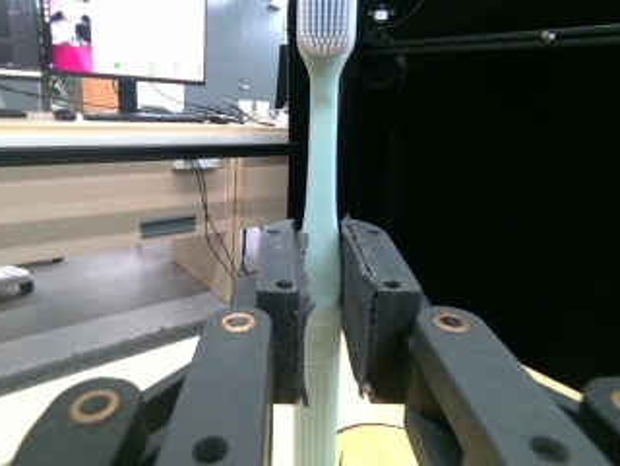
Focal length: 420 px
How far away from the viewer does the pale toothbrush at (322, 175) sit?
approx. 0.11m

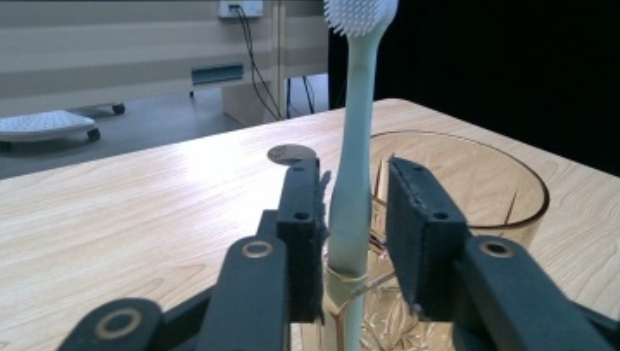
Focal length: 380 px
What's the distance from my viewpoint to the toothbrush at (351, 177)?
approx. 0.10m

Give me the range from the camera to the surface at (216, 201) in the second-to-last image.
approx. 1.62m

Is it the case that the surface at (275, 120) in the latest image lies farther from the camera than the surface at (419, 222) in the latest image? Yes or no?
yes

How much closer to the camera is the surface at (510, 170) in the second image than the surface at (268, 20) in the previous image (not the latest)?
3.21m

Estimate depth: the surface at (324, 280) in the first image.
approx. 0.11m

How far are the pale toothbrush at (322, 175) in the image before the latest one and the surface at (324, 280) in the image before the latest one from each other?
approx. 0.03m

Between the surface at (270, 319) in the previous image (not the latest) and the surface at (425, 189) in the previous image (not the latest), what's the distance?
approx. 1.40m

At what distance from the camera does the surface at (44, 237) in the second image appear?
approx. 0.25m

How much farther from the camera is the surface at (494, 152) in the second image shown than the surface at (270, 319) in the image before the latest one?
0.09m

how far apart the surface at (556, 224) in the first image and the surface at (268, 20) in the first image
approx. 2.99m

